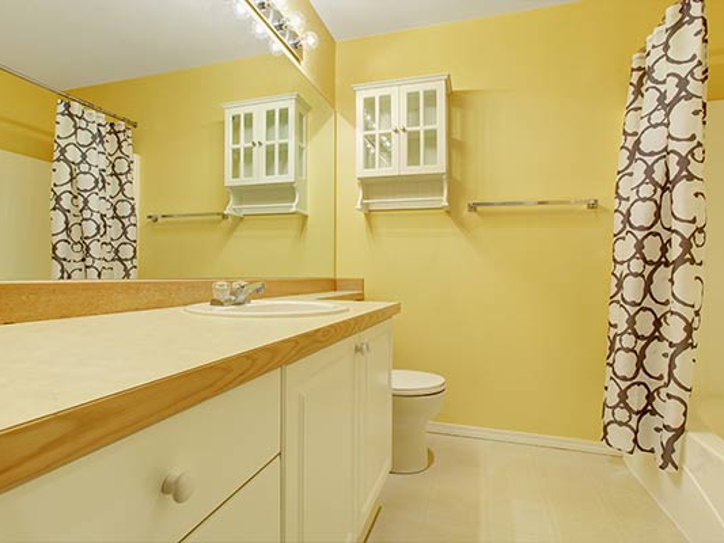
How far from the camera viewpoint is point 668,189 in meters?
1.61

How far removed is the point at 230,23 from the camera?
1588 millimetres

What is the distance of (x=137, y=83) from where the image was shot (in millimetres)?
1123

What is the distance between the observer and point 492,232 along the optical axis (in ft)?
7.49

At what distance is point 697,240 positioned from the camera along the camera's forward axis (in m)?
1.49

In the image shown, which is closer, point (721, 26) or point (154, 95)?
point (154, 95)

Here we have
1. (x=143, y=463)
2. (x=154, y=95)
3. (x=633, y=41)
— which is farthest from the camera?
(x=633, y=41)

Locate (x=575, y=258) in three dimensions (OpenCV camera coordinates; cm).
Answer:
(114, -7, 216)

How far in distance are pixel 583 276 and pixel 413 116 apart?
128cm

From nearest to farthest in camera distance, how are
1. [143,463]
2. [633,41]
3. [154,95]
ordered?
[143,463]
[154,95]
[633,41]

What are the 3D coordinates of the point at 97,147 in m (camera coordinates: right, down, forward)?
(-0.67, -0.31, 1.01)

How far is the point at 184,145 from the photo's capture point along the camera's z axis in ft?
4.25

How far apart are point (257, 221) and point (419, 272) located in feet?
3.38

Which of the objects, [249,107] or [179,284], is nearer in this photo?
[179,284]

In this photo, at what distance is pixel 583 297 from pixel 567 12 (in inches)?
60.6

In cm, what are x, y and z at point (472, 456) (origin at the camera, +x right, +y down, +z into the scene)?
(56, 95, 207)

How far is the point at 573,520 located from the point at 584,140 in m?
1.80

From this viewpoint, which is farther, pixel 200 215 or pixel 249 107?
pixel 249 107

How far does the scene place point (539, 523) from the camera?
1.53m

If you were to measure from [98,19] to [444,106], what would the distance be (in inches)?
64.9

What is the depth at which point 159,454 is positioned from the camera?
432mm

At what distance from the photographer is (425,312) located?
2388 millimetres

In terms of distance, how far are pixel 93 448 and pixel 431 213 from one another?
7.21 ft
